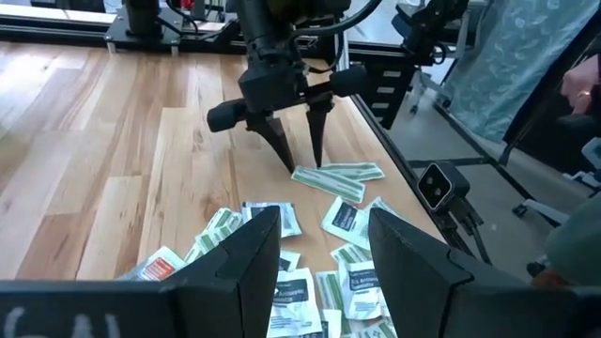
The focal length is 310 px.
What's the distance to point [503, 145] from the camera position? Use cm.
Around 221.5 cm
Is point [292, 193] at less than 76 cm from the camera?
Yes
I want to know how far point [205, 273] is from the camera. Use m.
Around 0.060 m
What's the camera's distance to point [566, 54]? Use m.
Around 1.800 m
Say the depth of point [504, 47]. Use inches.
Around 79.5 in
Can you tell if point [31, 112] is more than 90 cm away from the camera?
No
